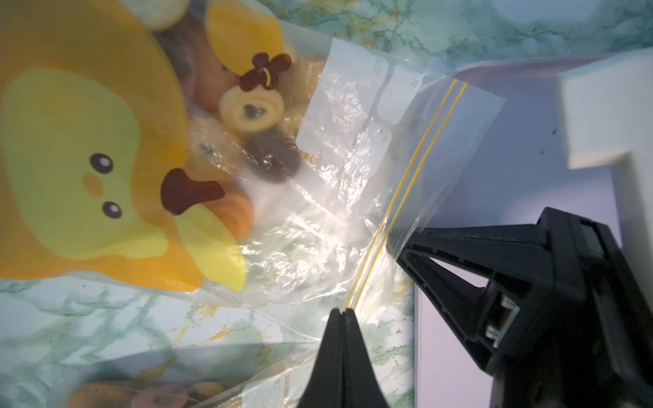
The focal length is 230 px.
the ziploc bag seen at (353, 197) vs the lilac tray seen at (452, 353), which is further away The lilac tray is deeper.
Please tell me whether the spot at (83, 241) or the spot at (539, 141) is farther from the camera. It's the spot at (539, 141).
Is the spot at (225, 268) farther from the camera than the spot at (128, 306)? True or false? false
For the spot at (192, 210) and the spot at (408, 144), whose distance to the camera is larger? I'd go with the spot at (408, 144).
